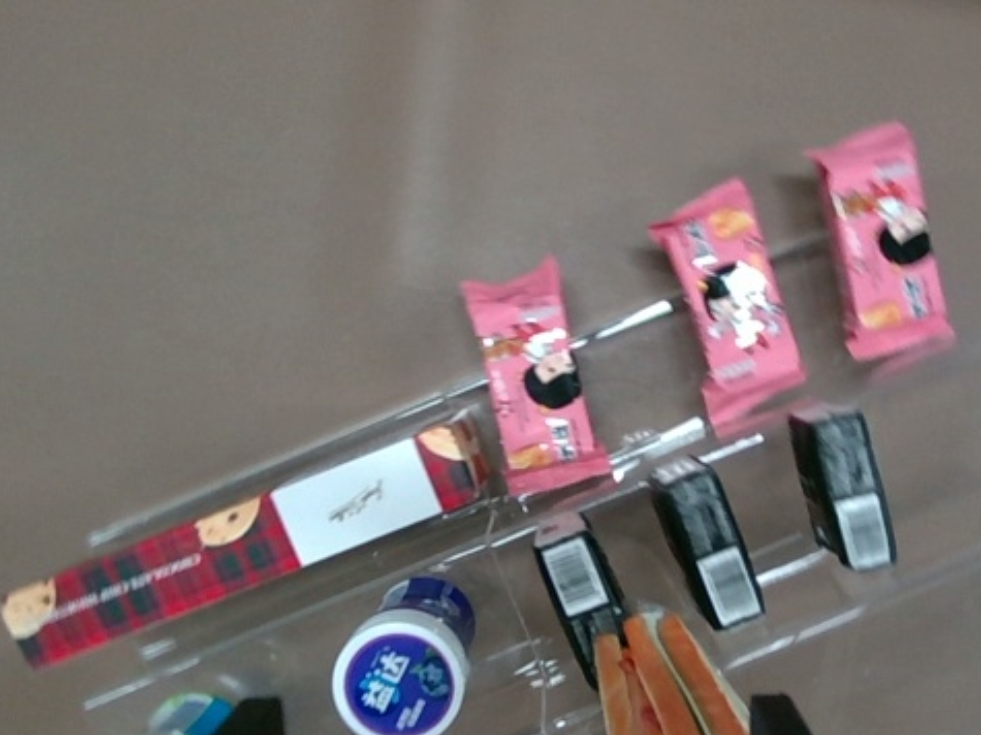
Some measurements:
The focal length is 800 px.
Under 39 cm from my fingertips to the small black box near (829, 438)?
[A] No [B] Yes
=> B
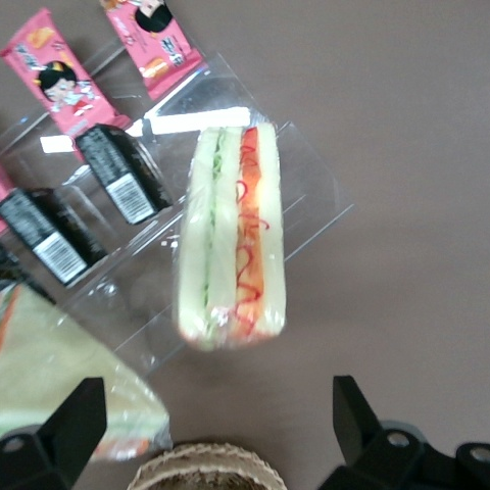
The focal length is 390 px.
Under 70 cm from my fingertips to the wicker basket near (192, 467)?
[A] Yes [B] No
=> A
